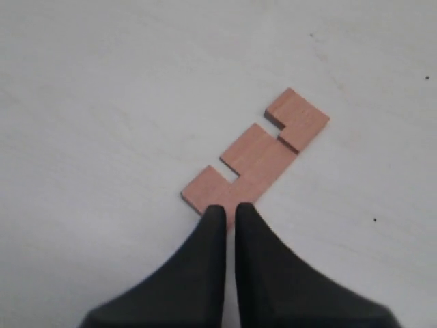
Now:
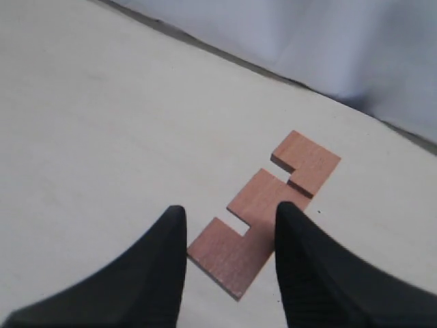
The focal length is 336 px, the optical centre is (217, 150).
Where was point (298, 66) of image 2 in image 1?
out of view
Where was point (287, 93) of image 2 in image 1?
out of view
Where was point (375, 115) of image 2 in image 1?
out of view
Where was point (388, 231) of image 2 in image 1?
out of view
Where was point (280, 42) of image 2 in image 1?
out of view
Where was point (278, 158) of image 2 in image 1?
moved
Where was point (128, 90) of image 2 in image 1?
out of view
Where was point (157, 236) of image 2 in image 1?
on the gripper
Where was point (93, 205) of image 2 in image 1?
[73, 100]
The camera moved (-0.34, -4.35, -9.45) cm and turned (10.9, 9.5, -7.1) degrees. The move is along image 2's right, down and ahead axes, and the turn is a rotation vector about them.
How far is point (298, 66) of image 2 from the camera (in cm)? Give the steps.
Match in image 1: out of view, so can't triangulate
Depth ≈ 33.6 cm
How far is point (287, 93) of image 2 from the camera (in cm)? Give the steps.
Match in image 1: out of view, so can't triangulate
Depth ≈ 38.4 cm
